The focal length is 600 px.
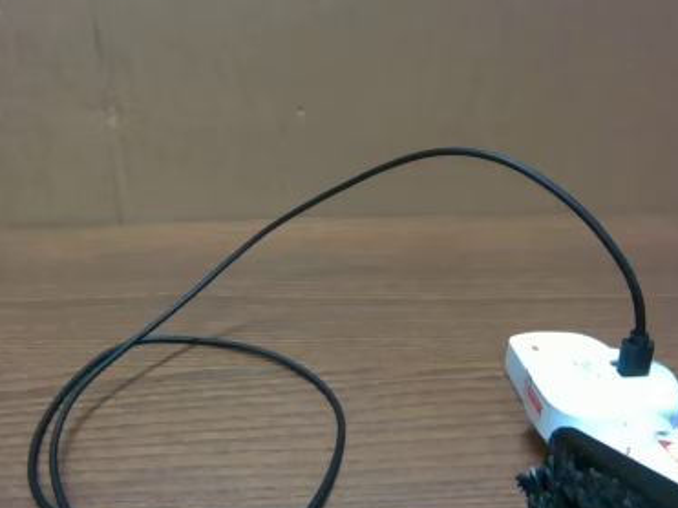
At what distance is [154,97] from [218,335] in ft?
0.894

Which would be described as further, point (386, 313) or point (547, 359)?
point (386, 313)

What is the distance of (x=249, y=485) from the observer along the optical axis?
318mm

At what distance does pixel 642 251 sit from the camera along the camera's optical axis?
1.917ft

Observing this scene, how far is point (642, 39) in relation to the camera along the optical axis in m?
0.598

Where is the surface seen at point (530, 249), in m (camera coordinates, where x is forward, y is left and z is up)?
(0.578, -0.174, 0.005)

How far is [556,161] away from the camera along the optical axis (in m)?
0.643

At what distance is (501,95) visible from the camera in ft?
1.995

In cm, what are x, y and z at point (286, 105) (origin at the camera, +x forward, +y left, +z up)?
(59.1, 5.4, 15.0)

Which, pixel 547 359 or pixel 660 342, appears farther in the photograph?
pixel 660 342

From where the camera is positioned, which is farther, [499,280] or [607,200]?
[607,200]

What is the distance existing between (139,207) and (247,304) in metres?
0.218

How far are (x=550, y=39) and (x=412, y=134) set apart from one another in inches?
6.05

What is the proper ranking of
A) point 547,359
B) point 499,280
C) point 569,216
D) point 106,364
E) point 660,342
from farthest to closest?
1. point 569,216
2. point 499,280
3. point 660,342
4. point 106,364
5. point 547,359

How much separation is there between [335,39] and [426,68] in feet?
0.308

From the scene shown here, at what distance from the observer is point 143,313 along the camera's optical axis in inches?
18.19

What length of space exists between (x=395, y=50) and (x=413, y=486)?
0.409 meters

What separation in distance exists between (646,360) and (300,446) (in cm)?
18.4

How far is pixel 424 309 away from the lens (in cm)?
48.0

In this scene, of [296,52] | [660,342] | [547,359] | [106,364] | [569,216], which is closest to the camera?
[547,359]

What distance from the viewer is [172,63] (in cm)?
56.2

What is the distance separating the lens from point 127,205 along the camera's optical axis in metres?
0.618

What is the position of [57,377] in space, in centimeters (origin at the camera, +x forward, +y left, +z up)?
(38.8, 19.4, -8.5)
